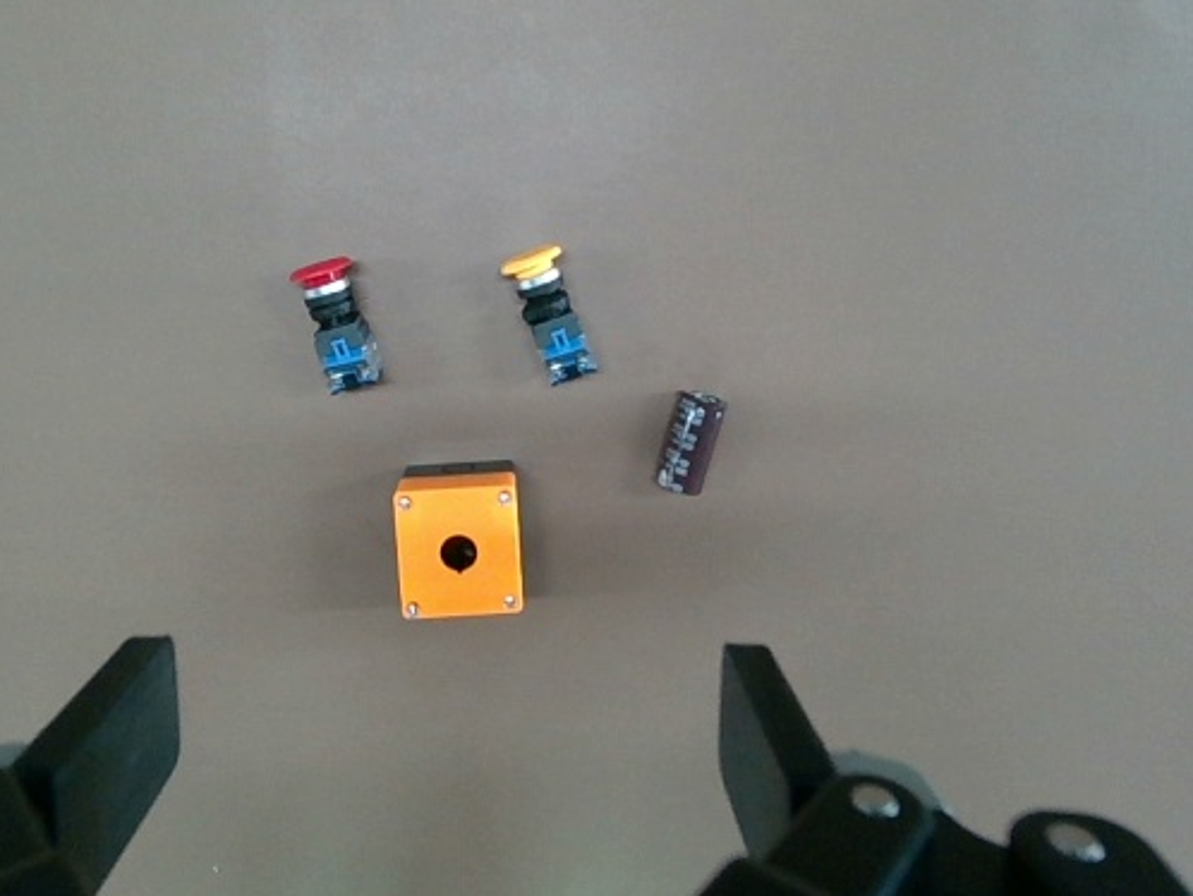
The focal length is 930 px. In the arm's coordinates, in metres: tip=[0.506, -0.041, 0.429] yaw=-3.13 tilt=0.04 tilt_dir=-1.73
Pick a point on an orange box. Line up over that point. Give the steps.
Orange box: at (456, 511)
Going straight down, the gripper lands at: (491, 370)
Error right in the image ≈ -0.021 m
Error up in the image ≈ -0.076 m
Image right, in the arm's axes = (cos(yaw), sin(yaw)) = (cos(-3.13), sin(-3.13)) = (-1.000, -0.012)
Image up, in the arm's axes = (-sin(yaw), cos(yaw)) = (0.012, -1.000)
Move = error right × image right + error up × image up = -0.021 × (-1.000, -0.012) + (-0.076) × (0.012, -1.000) = (0.020, 0.076) m
New position = tip + move = (0.506, -0.041) + (0.020, 0.076) = (0.526, 0.035) m
Length of the move = √(0.020² + 0.076²) = 0.079 m
Already lined up (within 0.02 m)? 0.079 ≥ 0.02, so no
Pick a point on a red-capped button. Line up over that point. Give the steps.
Red-capped button: at (329, 271)
Going straight down, the gripper lands at: (491, 370)
Error right in the image ≈ -0.094 m
Error up in the image ≈ 0.065 m
Image right, in the arm's axes = (cos(yaw), sin(yaw)) = (cos(-3.13), sin(-3.13)) = (-1.000, -0.012)
Image up, in the arm's axes = (-sin(yaw), cos(yaw)) = (0.012, -1.000)
Move = error right × image right + error up × image up = -0.094 × (-1.000, -0.012) + 0.065 × (0.012, -1.000) = (0.095, -0.064) m
New position = tip + move = (0.506, -0.041) + (0.095, -0.064) = (0.601, -0.105) m
Length of the move = √(0.095² + (-0.064)²) = 0.115 m
Already lined up (within 0.02 m)? 0.115 ≥ 0.02, so no
